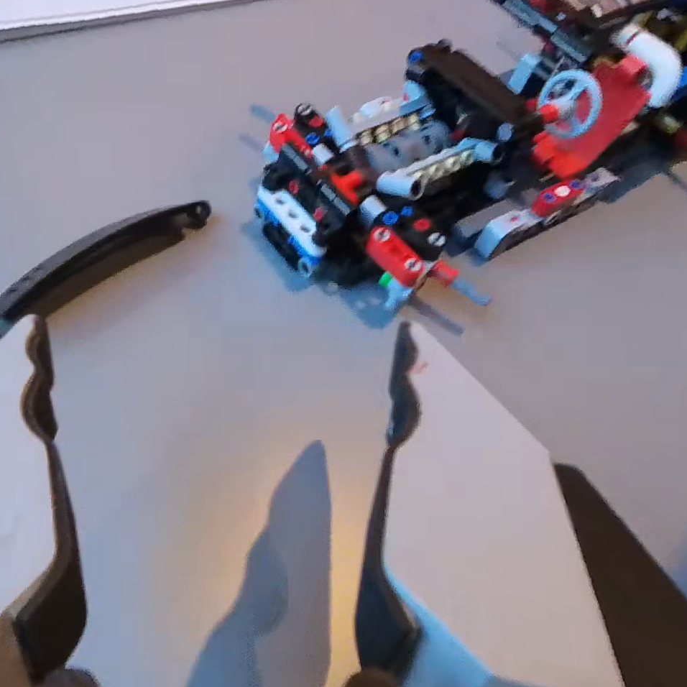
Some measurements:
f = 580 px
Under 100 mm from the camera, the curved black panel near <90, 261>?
no
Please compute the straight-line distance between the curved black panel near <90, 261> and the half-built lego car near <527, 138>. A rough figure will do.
165 mm
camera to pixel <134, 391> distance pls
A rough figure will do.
187 mm
